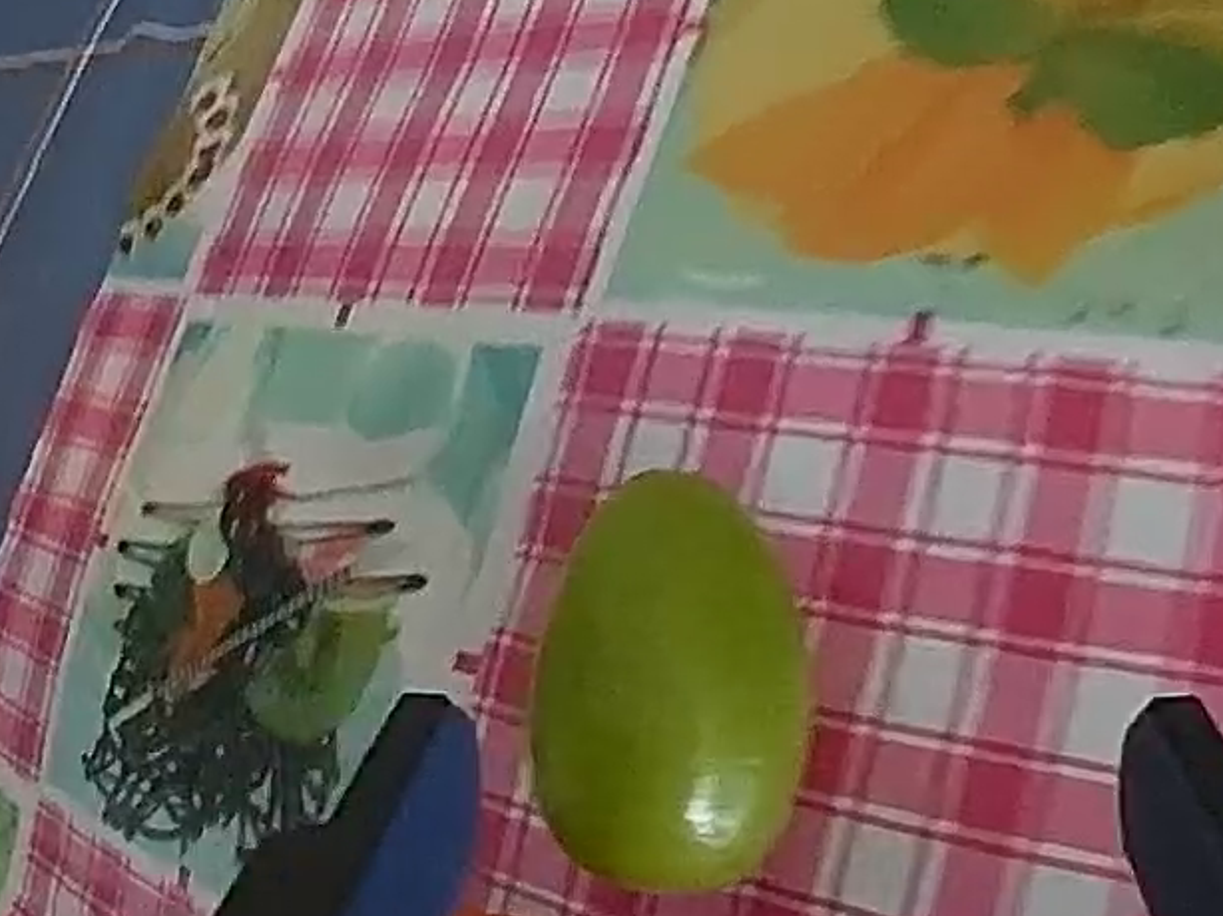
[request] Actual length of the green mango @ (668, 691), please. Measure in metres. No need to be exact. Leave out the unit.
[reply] 0.05
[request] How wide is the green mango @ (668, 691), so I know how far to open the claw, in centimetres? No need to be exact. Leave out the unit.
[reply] 3
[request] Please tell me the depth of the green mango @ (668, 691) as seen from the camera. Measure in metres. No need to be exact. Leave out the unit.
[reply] 0.14
